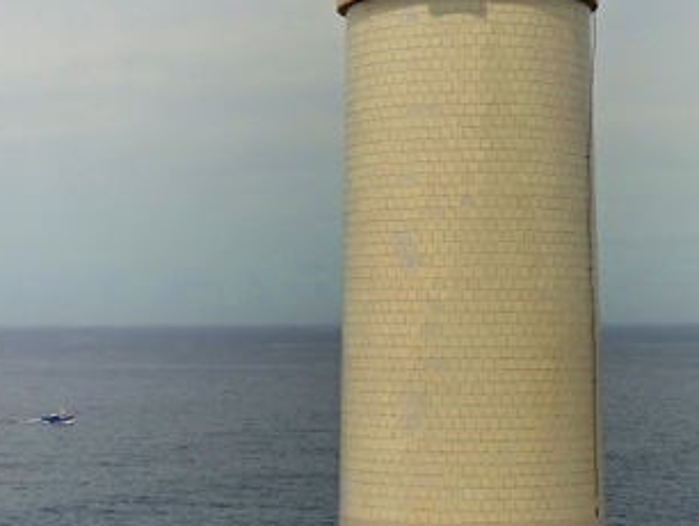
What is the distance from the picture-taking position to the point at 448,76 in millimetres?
26565

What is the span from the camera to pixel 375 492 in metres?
26.7

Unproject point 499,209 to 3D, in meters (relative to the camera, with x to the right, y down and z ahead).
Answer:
(2.98, -1.08, 26.40)

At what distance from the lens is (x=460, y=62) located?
2657cm

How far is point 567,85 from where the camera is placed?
2725cm

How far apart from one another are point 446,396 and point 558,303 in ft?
9.78

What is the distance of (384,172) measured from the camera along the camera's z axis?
2688 cm

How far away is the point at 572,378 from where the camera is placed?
26825 mm

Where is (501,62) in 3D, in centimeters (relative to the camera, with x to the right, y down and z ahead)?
(306, -403, 2661)

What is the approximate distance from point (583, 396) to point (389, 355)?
406 cm

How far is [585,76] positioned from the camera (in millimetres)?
27718

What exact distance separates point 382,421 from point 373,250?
348 cm

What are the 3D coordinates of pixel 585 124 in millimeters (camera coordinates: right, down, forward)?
(4929, -2887, 27622)

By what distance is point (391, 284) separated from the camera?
87.7 feet

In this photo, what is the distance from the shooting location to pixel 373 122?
27.2m

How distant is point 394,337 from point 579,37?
24.1ft

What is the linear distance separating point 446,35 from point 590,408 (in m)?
8.12

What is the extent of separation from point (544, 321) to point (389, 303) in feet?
10.3
